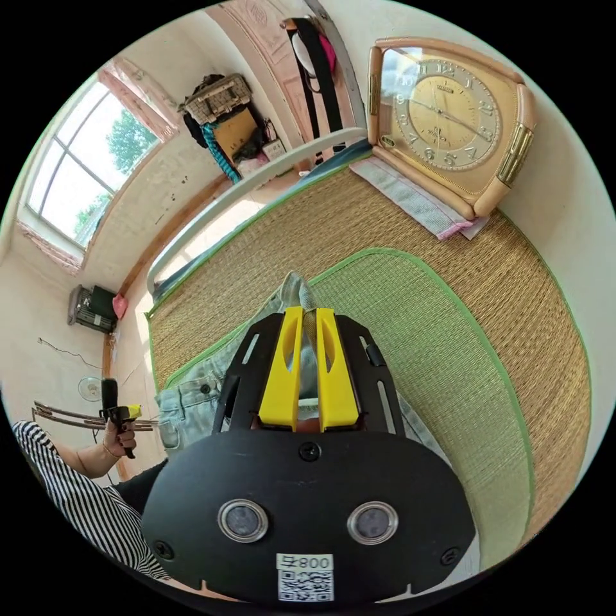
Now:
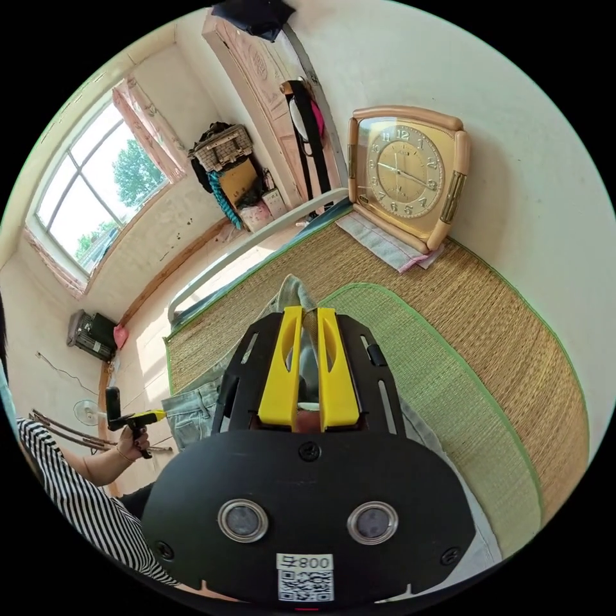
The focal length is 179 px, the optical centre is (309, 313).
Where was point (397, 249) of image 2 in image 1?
[435, 207]
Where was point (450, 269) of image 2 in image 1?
[498, 246]
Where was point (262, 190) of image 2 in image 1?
[263, 141]
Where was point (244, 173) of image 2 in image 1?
[241, 124]
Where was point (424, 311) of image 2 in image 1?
[467, 299]
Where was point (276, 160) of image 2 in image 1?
[279, 107]
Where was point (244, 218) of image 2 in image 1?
[243, 172]
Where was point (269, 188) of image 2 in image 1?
[271, 139]
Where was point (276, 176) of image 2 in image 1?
[278, 125]
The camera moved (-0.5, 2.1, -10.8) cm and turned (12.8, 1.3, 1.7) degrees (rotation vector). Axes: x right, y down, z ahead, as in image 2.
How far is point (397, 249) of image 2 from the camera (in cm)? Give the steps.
In image 1: (435, 207)
Lens distortion: too large to triangulate
Estimated depth ≈ 37.0 cm
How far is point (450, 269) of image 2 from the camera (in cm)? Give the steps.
In image 1: (498, 246)
Lens distortion: too large to triangulate
Estimated depth ≈ 32.1 cm
